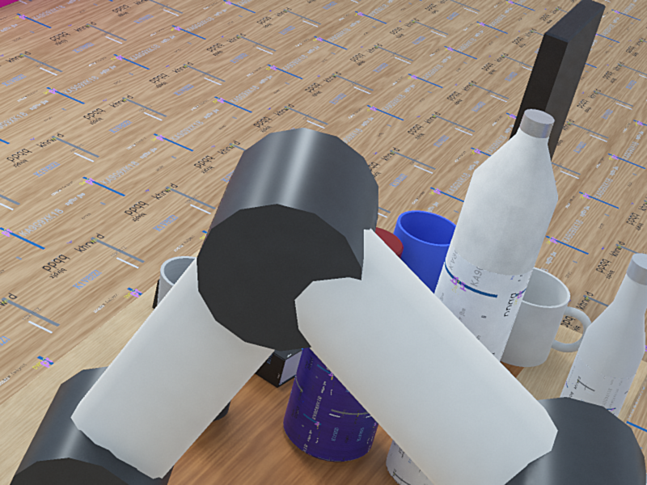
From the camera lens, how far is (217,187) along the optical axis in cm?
330.4

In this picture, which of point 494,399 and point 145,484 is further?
point 145,484

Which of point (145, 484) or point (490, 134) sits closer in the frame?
point (145, 484)

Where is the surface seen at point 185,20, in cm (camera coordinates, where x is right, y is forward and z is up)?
(-40.1, 412.0, 64.5)

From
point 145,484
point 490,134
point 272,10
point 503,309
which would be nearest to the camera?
point 145,484

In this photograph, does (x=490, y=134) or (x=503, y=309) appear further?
(x=490, y=134)

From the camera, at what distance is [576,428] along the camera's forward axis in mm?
841

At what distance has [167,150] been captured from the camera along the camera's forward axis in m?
3.405

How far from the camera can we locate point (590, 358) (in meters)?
1.377

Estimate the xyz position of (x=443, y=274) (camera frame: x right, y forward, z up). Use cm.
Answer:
(12.3, 145.8, -3.3)

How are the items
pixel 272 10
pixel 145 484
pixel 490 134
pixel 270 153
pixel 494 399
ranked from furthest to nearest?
1. pixel 272 10
2. pixel 490 134
3. pixel 145 484
4. pixel 270 153
5. pixel 494 399

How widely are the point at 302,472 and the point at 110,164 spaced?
2052 mm

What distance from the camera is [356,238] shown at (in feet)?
2.863

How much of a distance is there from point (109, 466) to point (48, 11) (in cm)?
314.7

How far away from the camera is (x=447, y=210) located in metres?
3.475

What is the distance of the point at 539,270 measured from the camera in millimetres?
1598

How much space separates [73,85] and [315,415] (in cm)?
242.0

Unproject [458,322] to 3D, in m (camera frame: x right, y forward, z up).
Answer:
(0.084, 0.878, -0.050)

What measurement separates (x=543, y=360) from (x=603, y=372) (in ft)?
0.689

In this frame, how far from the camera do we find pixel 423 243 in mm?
1533

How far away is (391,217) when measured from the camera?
3378mm

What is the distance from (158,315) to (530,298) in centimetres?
75.0

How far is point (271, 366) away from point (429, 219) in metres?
0.286
